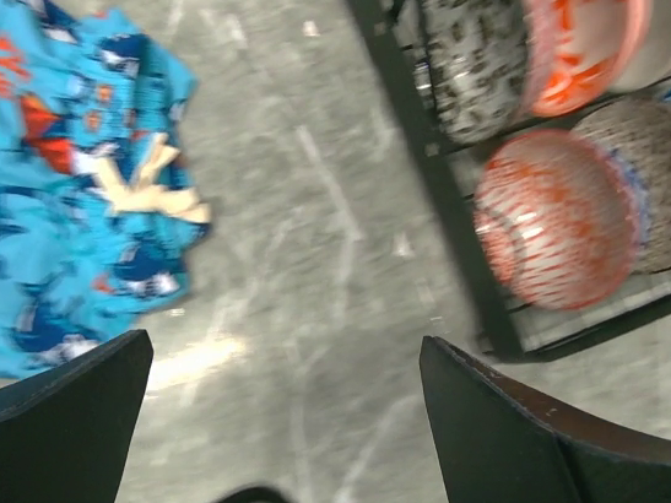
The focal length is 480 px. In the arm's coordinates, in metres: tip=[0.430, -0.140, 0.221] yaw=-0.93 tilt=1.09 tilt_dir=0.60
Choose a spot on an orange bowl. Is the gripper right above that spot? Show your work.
Orange bowl: pixel (604, 23)
Spot straight below the gripper: (274, 368)
Gap right in the picture: about 0.231 m
Gap up in the picture: about 0.247 m
Picture right, in the arm's axes = (cos(yaw), sin(yaw)) = (cos(-0.93), sin(-0.93)) = (0.598, -0.802)
Picture up, in the arm's axes = (-sin(yaw), cos(yaw)) = (0.802, 0.598)
Move = gap right * picture right + gap up * picture up = 0.231 * (0.598, -0.802) + 0.247 * (0.802, 0.598) = (0.336, -0.038) m
New position = tip + move = (0.430, -0.140) + (0.336, -0.038) = (0.766, -0.178) m
Length of the move = sqrt(0.336^2 + (-0.038)^2) = 0.338 m
Lined up (within 0.02 m)? 0.338 >= 0.02, so no
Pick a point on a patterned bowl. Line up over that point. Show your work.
Patterned bowl: pixel (555, 211)
Spot straight below the gripper: (274, 368)
Gap right in the picture: about 0.174 m
Gap up in the picture: about 0.098 m
Picture right, in the arm's axes = (cos(yaw), sin(yaw)) = (cos(-0.93), sin(-0.93)) = (0.598, -0.802)
Picture up, in the arm's axes = (-sin(yaw), cos(yaw)) = (0.802, 0.598)
Move = gap right * picture right + gap up * picture up = 0.174 * (0.598, -0.802) + 0.098 * (0.802, 0.598) = (0.183, -0.081) m
New position = tip + move = (0.430, -0.140) + (0.183, -0.081) = (0.613, -0.221) m
Length of the move = sqrt(0.183^2 + (-0.081)^2) = 0.200 m
Already lined up (within 0.02 m)? 0.200 >= 0.02, so no
